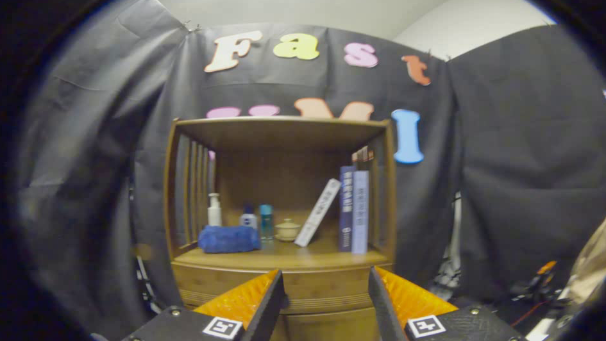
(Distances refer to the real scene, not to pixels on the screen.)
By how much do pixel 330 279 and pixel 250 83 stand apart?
991mm

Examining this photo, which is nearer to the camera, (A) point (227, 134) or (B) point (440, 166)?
(A) point (227, 134)

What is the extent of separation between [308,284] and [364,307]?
0.193 m

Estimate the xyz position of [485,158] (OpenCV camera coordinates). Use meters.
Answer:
(1.059, -0.123, 0.895)

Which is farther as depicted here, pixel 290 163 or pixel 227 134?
pixel 290 163

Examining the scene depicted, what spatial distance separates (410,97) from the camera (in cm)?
107.1

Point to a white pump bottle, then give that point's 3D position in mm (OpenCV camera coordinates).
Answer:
(213, 209), at (-331, 156, 712)

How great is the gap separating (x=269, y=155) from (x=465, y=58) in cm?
159.4

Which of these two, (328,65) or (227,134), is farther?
(328,65)

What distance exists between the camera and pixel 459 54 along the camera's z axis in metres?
1.047

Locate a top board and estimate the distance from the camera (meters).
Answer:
(279, 126), 0.589 meters

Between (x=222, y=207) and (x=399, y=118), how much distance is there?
1.017 m

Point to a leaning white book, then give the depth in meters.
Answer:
(318, 213), 0.662 meters

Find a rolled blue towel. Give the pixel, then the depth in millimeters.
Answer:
[229,239], 550 millimeters

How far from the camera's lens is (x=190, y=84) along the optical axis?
0.865 meters

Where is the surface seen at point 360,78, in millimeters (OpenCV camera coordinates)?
(299, -597, 1037)

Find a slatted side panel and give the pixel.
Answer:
(192, 190)

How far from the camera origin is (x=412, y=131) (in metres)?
1.040

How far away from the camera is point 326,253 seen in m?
0.551

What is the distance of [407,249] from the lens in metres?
0.985

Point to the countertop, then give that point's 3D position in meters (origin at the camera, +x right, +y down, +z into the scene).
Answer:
[312, 258], at (0.021, 0.266, 0.510)

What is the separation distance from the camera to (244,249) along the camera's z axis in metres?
0.560

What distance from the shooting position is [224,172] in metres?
0.836
